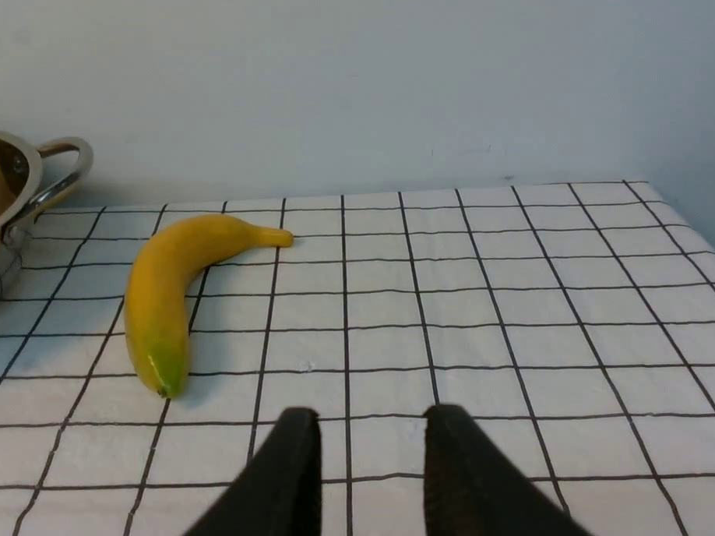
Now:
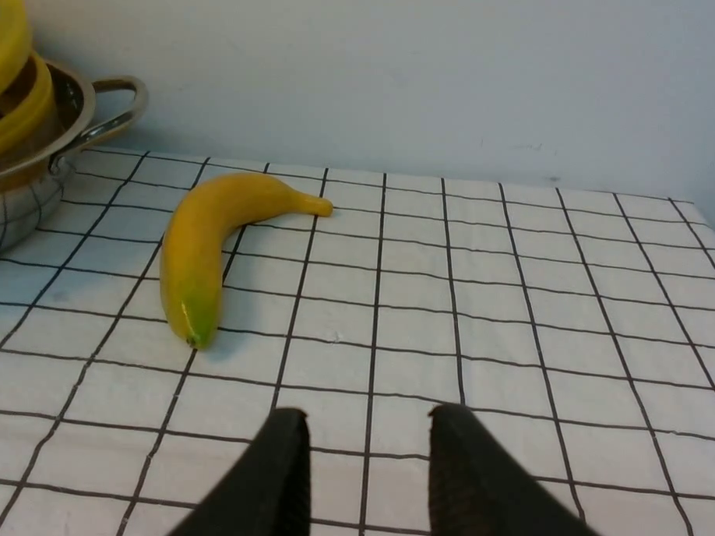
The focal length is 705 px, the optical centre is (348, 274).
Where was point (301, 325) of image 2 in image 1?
[272, 359]
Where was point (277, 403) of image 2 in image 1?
[256, 440]
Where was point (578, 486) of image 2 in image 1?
[561, 482]
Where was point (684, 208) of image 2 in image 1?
[639, 188]
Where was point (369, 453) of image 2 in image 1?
[351, 479]
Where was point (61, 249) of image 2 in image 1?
[26, 317]
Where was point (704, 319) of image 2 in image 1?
[669, 295]
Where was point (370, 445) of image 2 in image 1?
[351, 470]
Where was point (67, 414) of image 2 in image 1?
[46, 482]
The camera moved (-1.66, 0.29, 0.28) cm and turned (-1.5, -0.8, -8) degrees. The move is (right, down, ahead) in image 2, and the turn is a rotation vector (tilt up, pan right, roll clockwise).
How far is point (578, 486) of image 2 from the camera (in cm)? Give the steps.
Same point in image 1: (561, 482)
Lens distortion: small
Corrected for the turn = (561, 482) rotated by (1.5, 0.8, 8) degrees = (540, 491)
Parallax in x = 540 - 578 = -38 px
Pixels from centre = 540 - 348 = 192 px
Depth = (focal length * move right - pixels from centre * move ahead) / parallax = (705 * (-1.66) - 192 * 0.28) / (-38) = (-1170.3 - 53.76) / (-38) = -1224.06 / (-38) = 32.2 cm
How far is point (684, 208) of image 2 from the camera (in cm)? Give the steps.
Same point in image 1: (639, 188)
Lens distortion: small
Corrected for the turn = (639, 188) rotated by (1.5, 0.8, 8) degrees = (662, 211)
Parallax in x = 662 - 684 = -22 px
Pixels from centre = 662 - 348 = 314 px
Depth = (focal length * move right - pixels from centre * move ahead) / parallax = (705 * (-1.66) - 314 * 0.28) / (-22) = (-1170.3 - 87.92) / (-22) = -1258.22 / (-22) = 57.2 cm
